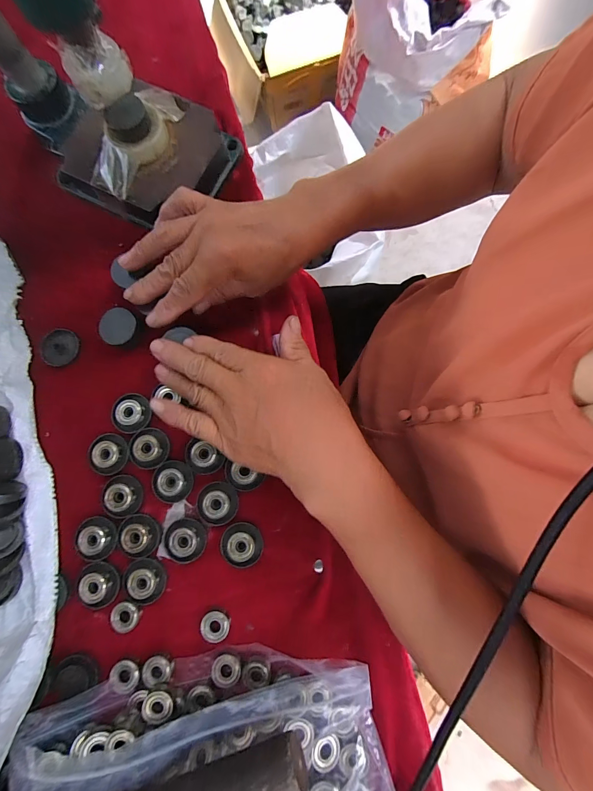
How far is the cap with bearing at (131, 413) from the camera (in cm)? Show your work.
Edge pixels: (131, 393), (131, 434)
True size ~ 3.4 cm
Size in pixels = 434 - 393 = 41 px
Focal length ~ 320 px
Distance = focal length * true size / size in pixels = 320 * 3.4 / 41 = 26.5 cm
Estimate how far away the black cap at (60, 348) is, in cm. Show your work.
Edge pixels: (40, 348), (80, 348)
True size ~ 3.5 cm
Size in pixels = 80 - 40 = 40 px
Distance = focal length * true size / size in pixels = 320 * 3.5 / 40 = 28.0 cm
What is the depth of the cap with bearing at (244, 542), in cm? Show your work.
Edge pixels: (241, 522), (241, 567)
True size ~ 3.5 cm
Size in pixels = 567 - 522 = 45 px
Distance = focal length * true size / size in pixels = 320 * 3.5 / 45 = 24.9 cm
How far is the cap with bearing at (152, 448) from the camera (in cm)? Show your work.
Edge pixels: (149, 428), (149, 469)
True size ~ 3.4 cm
Size in pixels = 469 - 428 = 41 px
Distance = focal length * true size / size in pixels = 320 * 3.4 / 41 = 26.5 cm
